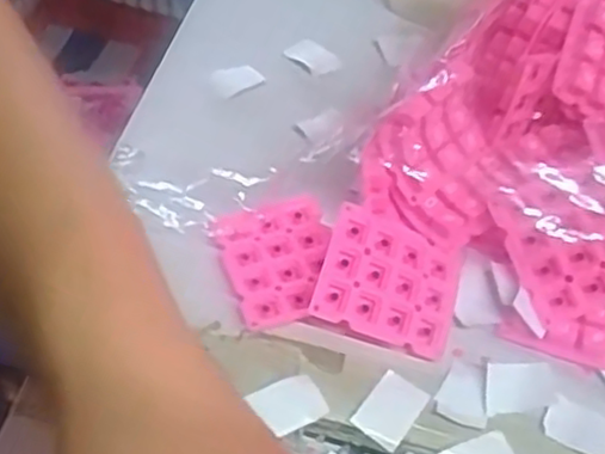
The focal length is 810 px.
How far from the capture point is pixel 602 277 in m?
0.34

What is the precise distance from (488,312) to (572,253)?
0.04m

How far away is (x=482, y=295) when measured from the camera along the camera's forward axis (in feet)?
1.19

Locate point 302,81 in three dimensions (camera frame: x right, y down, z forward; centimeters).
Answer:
(0.0, -7.9, 44.4)

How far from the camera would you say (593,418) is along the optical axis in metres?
0.33

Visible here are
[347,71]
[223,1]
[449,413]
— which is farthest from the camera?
[223,1]

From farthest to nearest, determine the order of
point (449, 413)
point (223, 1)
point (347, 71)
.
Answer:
point (223, 1) → point (347, 71) → point (449, 413)

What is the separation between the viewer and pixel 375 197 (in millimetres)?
356

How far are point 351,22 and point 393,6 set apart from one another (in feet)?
0.09

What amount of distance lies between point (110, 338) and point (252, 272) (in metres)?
0.15

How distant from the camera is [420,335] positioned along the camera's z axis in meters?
0.34

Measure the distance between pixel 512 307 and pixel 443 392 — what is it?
0.161 feet

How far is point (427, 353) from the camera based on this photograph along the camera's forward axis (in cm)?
34.1

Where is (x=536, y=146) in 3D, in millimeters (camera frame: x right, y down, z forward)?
(107, -37, 375)

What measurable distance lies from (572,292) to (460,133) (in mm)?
83

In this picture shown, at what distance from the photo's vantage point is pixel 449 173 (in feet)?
1.20

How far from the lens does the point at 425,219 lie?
35.9 centimetres

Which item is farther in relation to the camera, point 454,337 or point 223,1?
point 223,1

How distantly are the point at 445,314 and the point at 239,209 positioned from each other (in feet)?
0.33

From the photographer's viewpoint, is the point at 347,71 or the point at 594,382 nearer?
the point at 594,382

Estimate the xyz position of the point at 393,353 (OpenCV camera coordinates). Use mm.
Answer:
(38, 52, 339)

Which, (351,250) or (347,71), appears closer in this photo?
(351,250)

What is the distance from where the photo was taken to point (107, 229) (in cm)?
23.1
